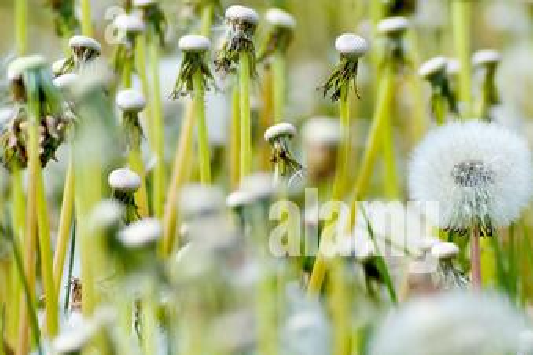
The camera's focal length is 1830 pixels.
Operator: What's the range from the camera to the yellow-green stem at [244, 115]?
Robot: 25.1 inches.
